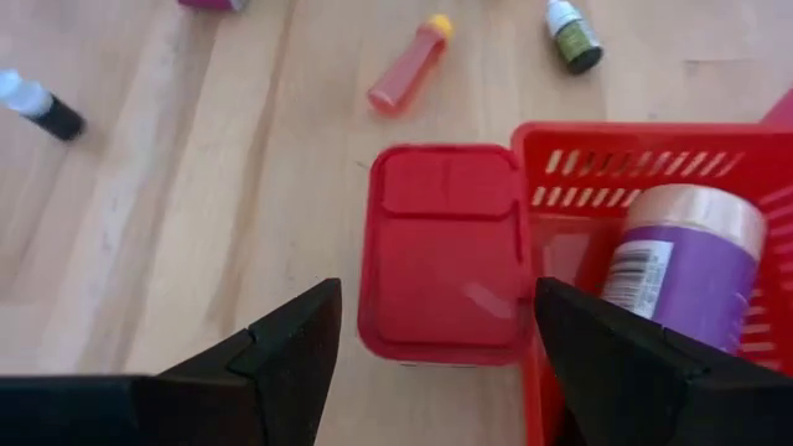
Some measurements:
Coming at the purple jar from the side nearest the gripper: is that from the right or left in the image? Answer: left
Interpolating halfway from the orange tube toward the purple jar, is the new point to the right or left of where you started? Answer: right
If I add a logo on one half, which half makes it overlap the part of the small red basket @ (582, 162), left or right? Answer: right
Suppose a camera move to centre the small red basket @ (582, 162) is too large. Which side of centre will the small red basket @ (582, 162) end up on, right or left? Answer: left
